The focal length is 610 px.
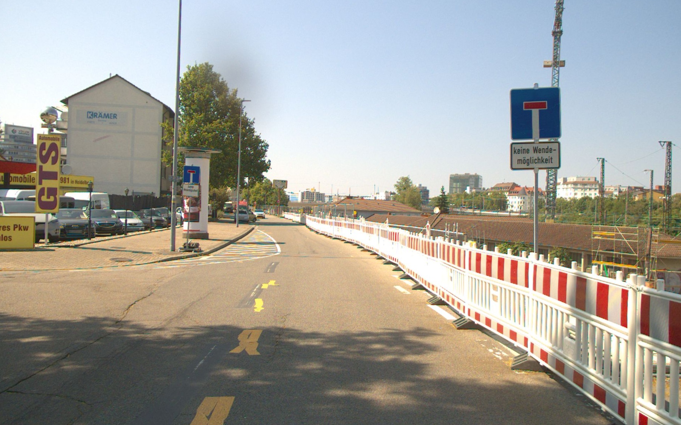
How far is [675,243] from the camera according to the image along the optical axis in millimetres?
49879

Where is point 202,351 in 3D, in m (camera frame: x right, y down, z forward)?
(-1.53, 1.46, 6.76)

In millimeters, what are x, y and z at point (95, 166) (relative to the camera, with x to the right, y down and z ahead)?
(-27205, -4878, 67894)

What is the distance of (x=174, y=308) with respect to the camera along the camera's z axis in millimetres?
9628

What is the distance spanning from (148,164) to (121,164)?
293cm

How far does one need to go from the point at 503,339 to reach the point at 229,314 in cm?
403

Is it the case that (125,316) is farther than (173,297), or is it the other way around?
(173,297)

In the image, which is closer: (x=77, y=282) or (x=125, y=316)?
(x=125, y=316)

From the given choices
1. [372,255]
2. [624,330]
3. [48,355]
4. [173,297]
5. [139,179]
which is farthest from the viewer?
[139,179]

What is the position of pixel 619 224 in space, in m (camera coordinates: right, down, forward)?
(22.50, 0.91, 49.03)

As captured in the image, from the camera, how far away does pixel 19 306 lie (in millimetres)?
9596

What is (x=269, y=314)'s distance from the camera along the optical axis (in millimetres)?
9201

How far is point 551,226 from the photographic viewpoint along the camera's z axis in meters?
64.1

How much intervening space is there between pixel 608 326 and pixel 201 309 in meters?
6.62

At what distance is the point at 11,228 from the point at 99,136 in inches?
2010

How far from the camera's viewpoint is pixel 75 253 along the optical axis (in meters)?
20.1

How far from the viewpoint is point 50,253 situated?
2009 centimetres

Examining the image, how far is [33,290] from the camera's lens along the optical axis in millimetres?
11684

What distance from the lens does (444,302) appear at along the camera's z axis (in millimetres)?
10262

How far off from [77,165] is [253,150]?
764 inches

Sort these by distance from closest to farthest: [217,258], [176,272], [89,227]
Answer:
[176,272] → [217,258] → [89,227]

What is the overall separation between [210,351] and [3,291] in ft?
22.8

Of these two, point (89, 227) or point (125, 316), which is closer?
point (125, 316)
